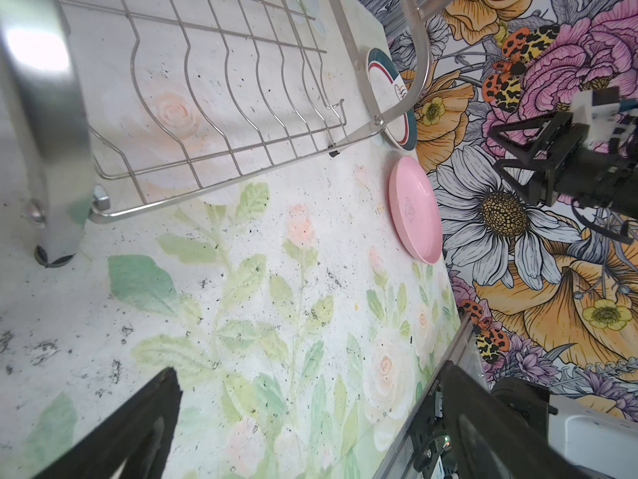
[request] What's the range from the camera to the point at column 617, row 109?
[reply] About 0.337 m.
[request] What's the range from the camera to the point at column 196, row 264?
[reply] About 0.208 m.
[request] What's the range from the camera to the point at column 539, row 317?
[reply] About 0.620 m.
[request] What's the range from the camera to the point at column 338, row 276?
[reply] About 0.335 m.
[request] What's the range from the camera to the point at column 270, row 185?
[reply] About 0.279 m.
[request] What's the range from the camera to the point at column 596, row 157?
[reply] About 0.330 m.
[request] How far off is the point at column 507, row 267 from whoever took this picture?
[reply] About 0.643 m.
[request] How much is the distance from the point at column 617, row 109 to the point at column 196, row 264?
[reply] About 0.513 m.
